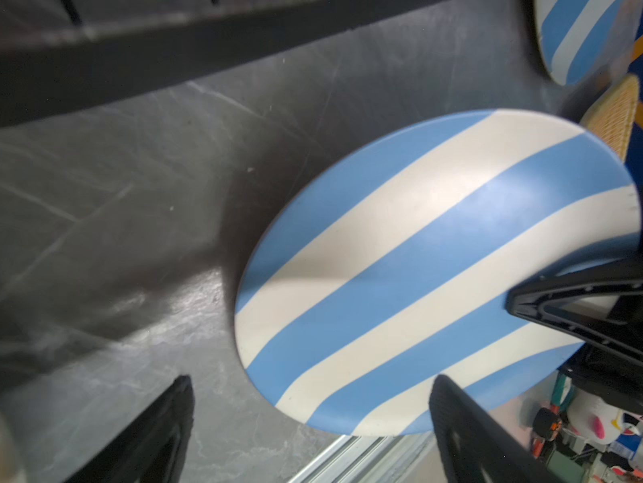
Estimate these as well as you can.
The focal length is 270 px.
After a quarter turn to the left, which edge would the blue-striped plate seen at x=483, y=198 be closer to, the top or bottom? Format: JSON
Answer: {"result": "top"}
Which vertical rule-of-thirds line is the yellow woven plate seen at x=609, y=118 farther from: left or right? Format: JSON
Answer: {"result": "left"}
